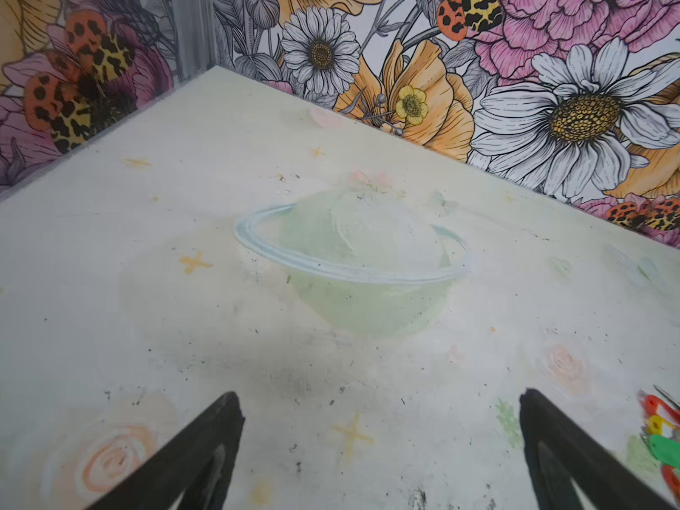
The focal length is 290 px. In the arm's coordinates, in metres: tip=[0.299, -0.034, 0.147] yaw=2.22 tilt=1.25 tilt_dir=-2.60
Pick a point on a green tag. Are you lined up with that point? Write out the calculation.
Green tag: pixel (674, 454)
Spot straight below the gripper: (315, 476)
Gap right in the picture ≈ 0.348 m
Gap up in the picture ≈ 0.026 m
Picture right, in the arm's axes = (cos(yaw), sin(yaw)) = (cos(2.22), sin(2.22)) = (-0.605, 0.797)
Picture up, in the arm's axes = (-sin(yaw), cos(yaw)) = (-0.797, -0.605)
Move = gap right × picture right + gap up × picture up = 0.348 × (-0.605, 0.797) + 0.026 × (-0.797, -0.605) = (-0.231, 0.262) m
New position = tip + move = (0.299, -0.034) + (-0.231, 0.262) = (0.068, 0.228) m
Distance to move = √((-0.231)² + 0.262²) = 0.349 m
Lined up (within 0.02 m)? 0.349 ≥ 0.02, so no
